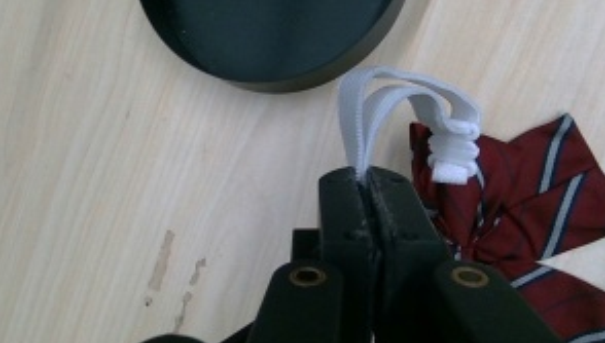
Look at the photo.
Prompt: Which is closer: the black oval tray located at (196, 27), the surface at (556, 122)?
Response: The surface at (556, 122)

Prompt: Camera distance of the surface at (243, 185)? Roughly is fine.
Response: ~263 mm

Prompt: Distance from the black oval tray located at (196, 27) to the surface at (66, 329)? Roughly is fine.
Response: ~212 mm

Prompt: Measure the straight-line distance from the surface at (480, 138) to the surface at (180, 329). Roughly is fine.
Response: ~206 mm

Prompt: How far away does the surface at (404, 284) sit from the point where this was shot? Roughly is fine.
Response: ~78 mm

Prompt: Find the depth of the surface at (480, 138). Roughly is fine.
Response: ~222 mm

